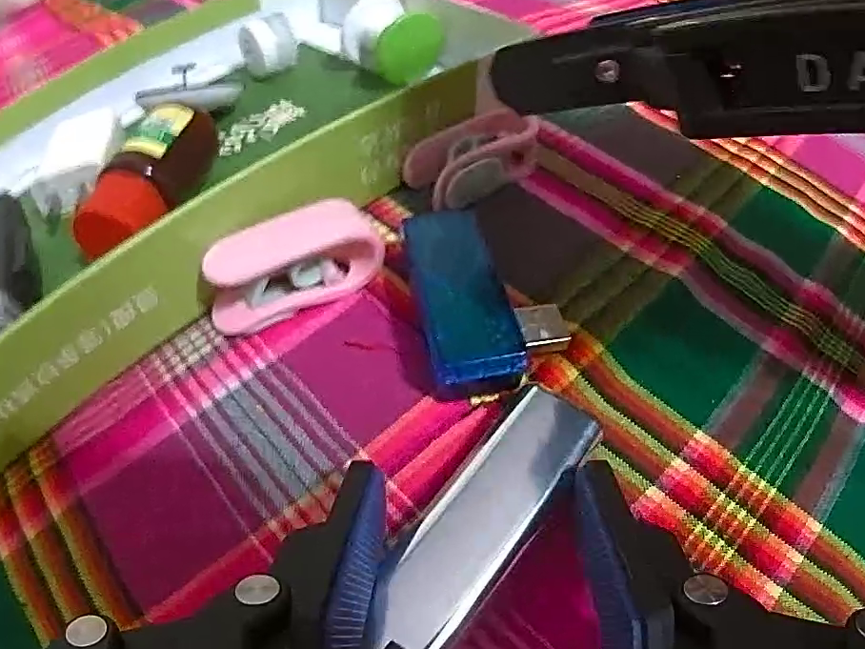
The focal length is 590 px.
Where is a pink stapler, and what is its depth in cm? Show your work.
Pixel: (287, 266)
Edge pixels: (273, 216), (309, 309)
Size in pixels = √((309 − 273)² + (309 − 216)²) = 100 px
True size ≈ 2.6 cm
Distance = focal length × true size ÷ size in pixels = 590 × 2.6 ÷ 100 = 15.3 cm
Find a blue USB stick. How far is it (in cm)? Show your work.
Pixel: (468, 299)
Edge pixels: (414, 315), (505, 291)
Size in pixels = √((505 − 414)² + (315 − 291)²) = 94 px
True size ≈ 2.3 cm
Distance = focal length × true size ÷ size in pixels = 590 × 2.3 ÷ 94 = 14.4 cm
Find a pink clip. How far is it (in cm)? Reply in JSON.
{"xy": [477, 156], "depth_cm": 17.7}
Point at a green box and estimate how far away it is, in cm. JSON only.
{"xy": [115, 309], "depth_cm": 12.6}
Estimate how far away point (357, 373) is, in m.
0.145
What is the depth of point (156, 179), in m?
0.152
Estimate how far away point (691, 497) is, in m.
0.125
